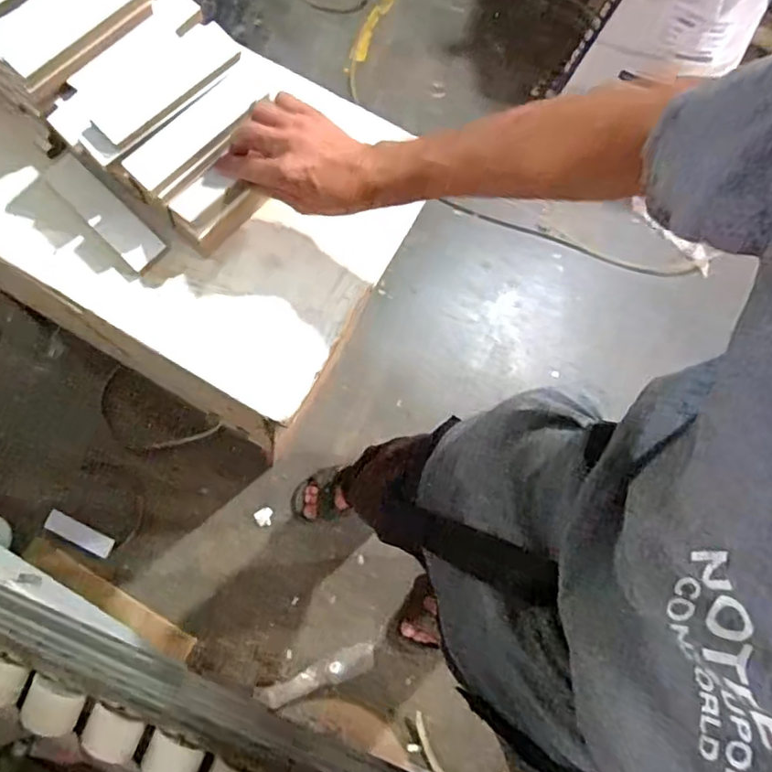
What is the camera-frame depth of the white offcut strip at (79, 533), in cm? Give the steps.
Edges: (46, 517), (111, 552)
Real span parallel to the image plane ≈ 15.1 cm
Span in pixels = √((111 − 46)² + (552 − 517)²) = 74 px
Focal length ≈ 600 px
Depth = focal length × real span / span in pixels = 600 × 15.1 / 74 = 122.4 cm
